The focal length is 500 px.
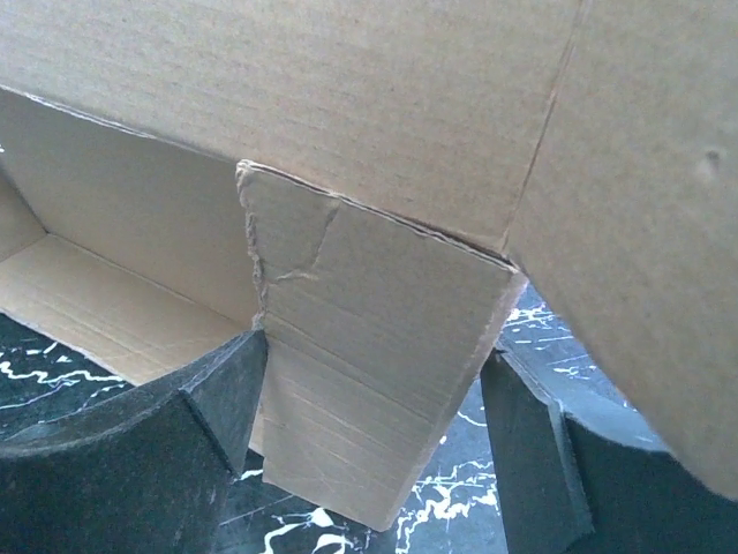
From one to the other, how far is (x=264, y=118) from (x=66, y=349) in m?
0.225

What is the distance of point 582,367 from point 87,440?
0.996 ft

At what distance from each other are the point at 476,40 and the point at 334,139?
0.096 ft

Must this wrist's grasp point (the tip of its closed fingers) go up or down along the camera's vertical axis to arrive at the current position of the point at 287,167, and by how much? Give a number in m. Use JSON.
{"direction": "up", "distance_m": 0.039}

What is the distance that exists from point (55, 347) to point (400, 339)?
0.223 meters

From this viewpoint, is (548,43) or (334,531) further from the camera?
(334,531)

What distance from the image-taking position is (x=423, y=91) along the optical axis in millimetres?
74

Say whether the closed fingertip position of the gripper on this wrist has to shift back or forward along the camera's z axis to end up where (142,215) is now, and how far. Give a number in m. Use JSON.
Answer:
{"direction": "forward", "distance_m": 0.098}

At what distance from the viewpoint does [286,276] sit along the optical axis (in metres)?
0.114

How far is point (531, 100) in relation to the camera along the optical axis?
0.067 m

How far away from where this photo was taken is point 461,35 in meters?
0.067

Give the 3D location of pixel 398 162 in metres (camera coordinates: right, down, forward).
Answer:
(0.005, -0.019, 0.083)

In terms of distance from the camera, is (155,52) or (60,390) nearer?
(155,52)

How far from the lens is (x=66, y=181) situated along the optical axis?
0.842 ft

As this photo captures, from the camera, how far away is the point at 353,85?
0.257ft

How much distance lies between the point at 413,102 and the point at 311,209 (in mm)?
31

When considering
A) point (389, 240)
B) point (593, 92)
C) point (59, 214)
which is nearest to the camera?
point (593, 92)

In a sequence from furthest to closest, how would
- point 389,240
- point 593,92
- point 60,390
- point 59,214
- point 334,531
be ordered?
point 59,214, point 60,390, point 334,531, point 389,240, point 593,92

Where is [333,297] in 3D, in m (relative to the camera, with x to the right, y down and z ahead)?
(-0.008, 0.004, 0.112)

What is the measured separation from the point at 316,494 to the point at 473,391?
0.401ft

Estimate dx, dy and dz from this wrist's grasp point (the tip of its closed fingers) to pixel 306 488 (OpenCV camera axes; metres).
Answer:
(-0.025, 0.064, 0.048)

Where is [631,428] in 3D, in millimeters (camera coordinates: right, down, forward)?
(39, 22, 71)

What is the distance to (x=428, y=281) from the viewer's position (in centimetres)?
9.5

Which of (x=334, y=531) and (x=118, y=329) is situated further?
(x=118, y=329)

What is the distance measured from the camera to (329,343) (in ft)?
0.408

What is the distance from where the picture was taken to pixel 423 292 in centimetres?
9.8

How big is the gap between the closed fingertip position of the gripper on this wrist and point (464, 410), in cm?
14.6
